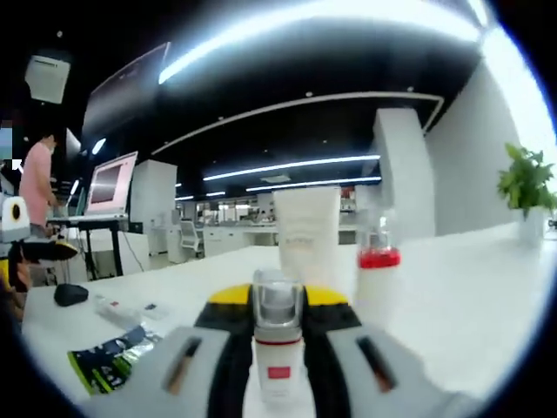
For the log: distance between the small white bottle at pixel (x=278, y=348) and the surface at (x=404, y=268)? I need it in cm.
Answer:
48.2cm
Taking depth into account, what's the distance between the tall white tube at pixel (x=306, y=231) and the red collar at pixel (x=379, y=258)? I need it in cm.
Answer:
6.4cm
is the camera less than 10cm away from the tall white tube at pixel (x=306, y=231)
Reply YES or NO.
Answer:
NO
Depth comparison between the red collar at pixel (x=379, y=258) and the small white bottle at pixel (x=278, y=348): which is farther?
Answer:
the red collar
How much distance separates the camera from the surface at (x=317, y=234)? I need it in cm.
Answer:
14.6cm
